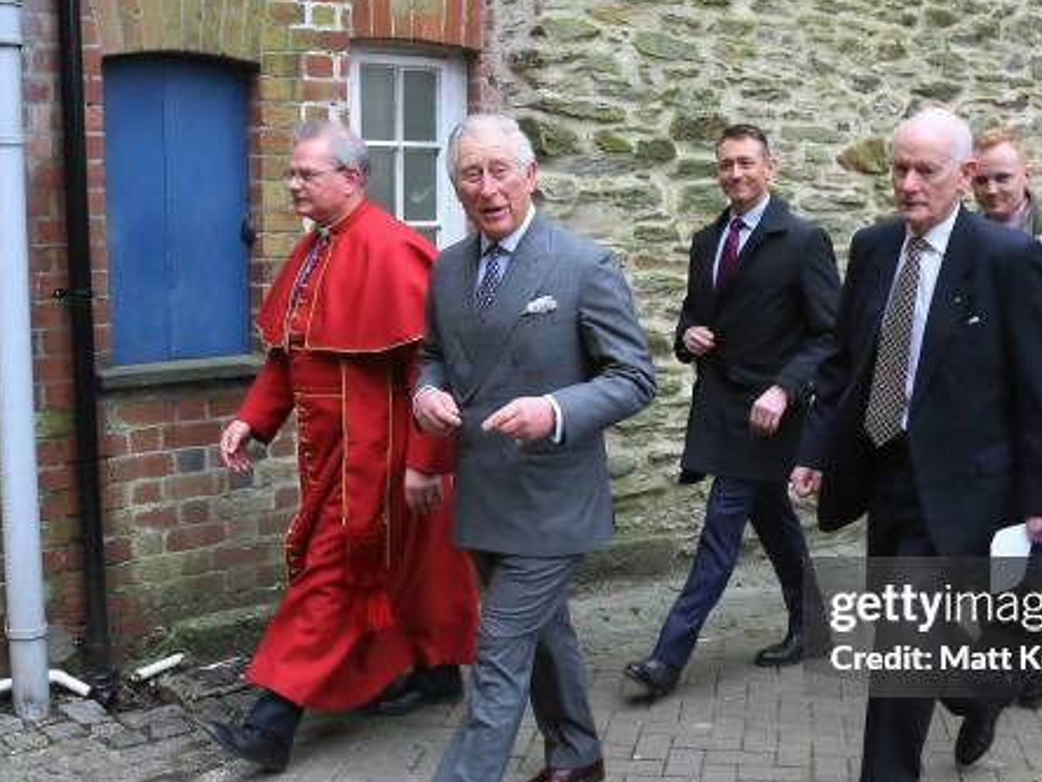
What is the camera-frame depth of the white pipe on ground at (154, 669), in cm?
533.6
